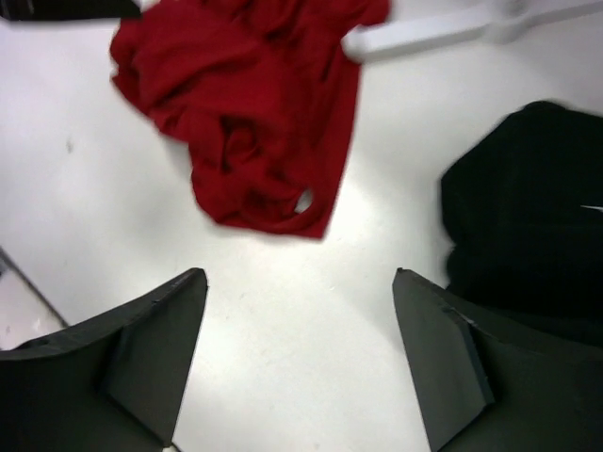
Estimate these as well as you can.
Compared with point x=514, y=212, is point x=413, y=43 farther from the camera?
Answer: Yep.
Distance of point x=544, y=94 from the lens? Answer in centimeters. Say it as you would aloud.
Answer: Forty-one centimetres.
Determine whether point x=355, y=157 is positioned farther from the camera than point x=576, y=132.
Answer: Yep.
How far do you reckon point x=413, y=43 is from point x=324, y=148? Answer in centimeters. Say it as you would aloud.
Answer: Sixteen centimetres.
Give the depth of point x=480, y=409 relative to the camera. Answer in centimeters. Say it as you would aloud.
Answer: Eight centimetres.
